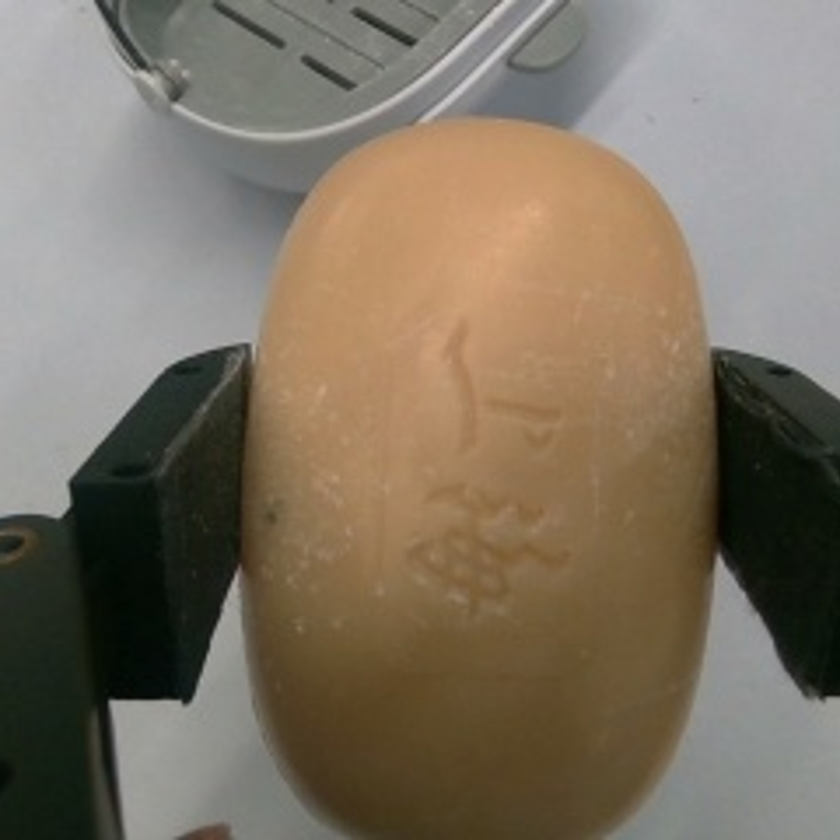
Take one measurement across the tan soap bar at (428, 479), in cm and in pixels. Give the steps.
Physical span ~ 5.8 cm
Edge pixels: (246, 479), (712, 479)
Span in the image = 712 - 246 = 466 px
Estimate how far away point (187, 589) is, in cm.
8.0
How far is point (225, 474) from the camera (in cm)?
9.2
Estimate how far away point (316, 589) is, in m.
0.086
